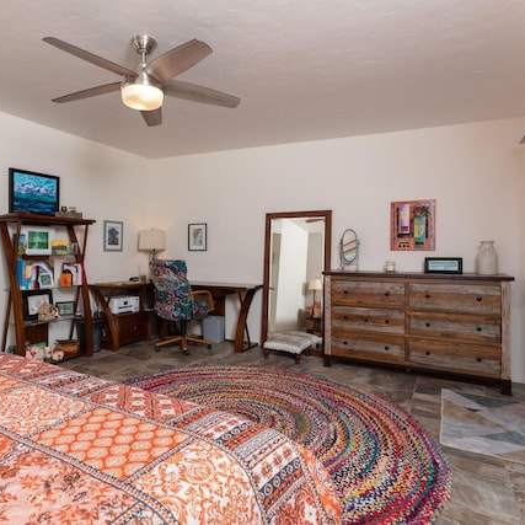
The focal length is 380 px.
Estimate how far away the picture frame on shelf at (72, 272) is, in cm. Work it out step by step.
Opposite edges: (69, 261), (69, 286)
True span ≈ 28.1 cm
Apparent span = 286 - 261 = 25 px
Distance = focal length * true span / apparent span = 380 * 28.1 / 25 = 427.1 cm
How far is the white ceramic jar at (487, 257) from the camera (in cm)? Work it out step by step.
Opposite edges: (487, 240), (487, 275)
True span ≈ 31.7 cm
Apparent span = 275 - 240 = 35 px
Distance = focal length * true span / apparent span = 380 * 31.7 / 35 = 344.2 cm
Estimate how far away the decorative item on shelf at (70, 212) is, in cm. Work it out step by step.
Opposite edges: (55, 212), (83, 214)
True span ≈ 30.6 cm
Apparent span = sqrt((83 - 55)^2 + (214 - 212)^2) = 28 px
Distance = focal length * true span / apparent span = 380 * 30.6 / 28 = 415.3 cm
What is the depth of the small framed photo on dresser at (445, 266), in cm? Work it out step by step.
Opposite edges: (423, 265), (462, 265)
True span ≈ 37.7 cm
Apparent span = 462 - 423 = 39 px
Distance = focal length * true span / apparent span = 380 * 37.7 / 39 = 367.3 cm
